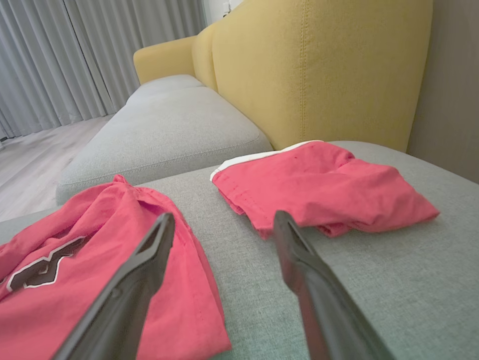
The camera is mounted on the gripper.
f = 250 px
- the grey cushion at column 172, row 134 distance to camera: 64.3 centimeters
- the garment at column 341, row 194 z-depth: 20.8 centimeters
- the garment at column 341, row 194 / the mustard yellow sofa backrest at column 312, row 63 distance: 37.4 centimeters
